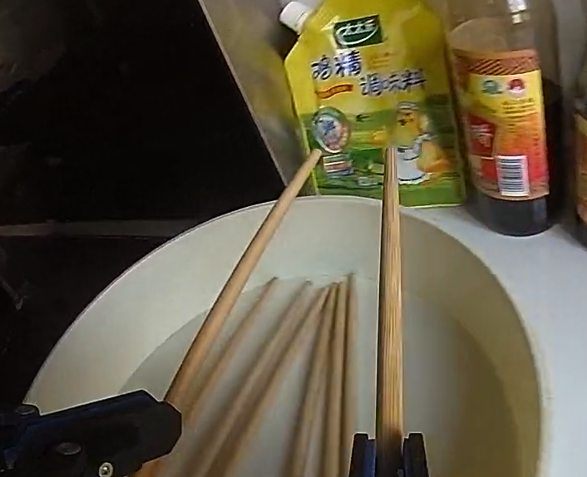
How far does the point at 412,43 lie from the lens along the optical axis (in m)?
0.33

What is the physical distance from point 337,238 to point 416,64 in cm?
13.8

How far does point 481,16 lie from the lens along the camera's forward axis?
0.804ft

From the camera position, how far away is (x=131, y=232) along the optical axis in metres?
0.54

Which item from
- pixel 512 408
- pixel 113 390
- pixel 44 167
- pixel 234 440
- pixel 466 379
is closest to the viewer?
pixel 512 408

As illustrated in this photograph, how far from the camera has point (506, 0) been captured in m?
0.23

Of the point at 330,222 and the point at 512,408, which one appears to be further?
the point at 330,222

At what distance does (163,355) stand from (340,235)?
0.14 m

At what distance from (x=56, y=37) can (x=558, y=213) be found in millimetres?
426

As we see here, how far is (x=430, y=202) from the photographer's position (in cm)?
37.8

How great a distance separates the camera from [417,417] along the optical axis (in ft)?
0.76

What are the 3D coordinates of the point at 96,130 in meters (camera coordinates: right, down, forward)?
(-0.187, -0.107, 0.455)

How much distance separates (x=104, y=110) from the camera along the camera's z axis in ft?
1.41

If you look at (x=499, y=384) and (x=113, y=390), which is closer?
(x=499, y=384)

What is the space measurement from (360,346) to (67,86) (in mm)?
361

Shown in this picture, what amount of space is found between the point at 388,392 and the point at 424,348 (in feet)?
0.45

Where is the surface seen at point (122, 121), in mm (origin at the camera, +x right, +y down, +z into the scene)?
(-151, -105, 425)

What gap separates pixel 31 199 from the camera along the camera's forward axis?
651mm

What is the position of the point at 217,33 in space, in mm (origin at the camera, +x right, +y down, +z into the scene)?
(-54, -138, 323)

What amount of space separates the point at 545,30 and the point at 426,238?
134 mm

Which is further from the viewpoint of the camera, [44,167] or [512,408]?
[44,167]

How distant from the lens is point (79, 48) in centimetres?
38.7

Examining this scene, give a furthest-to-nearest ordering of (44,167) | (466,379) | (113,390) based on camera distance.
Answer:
(44,167)
(113,390)
(466,379)
